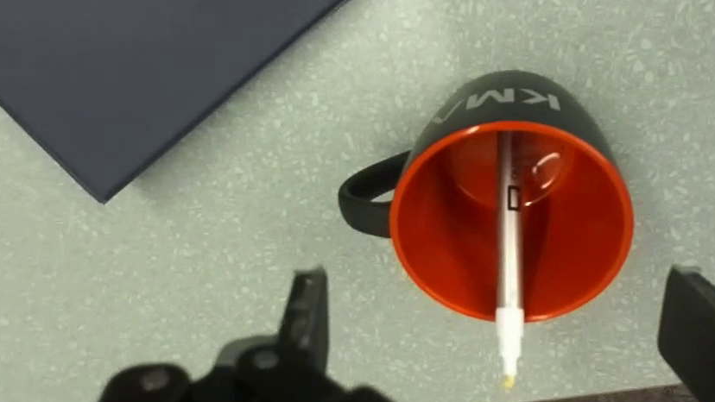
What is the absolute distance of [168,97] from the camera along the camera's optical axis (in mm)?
310

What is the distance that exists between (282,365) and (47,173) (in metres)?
0.326

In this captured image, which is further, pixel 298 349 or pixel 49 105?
pixel 49 105

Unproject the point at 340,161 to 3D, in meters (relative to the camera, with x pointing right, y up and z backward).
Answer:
(-0.009, 0.021, -0.338)

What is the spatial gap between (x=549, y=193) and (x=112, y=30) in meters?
0.216

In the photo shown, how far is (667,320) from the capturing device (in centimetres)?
15.7

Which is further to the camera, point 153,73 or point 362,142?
point 362,142

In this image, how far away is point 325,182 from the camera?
346 millimetres

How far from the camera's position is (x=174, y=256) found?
15.66 inches

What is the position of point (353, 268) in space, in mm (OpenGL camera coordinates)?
(-2, -40, -371)

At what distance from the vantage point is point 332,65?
312 mm

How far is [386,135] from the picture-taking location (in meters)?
0.324

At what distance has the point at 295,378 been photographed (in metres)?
0.110

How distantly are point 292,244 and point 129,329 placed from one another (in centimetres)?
15.1

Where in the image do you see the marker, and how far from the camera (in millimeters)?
(510,266), 251 millimeters

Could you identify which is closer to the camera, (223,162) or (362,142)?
(362,142)

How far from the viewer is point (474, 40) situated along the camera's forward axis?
0.954 ft

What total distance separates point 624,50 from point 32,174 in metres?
0.337
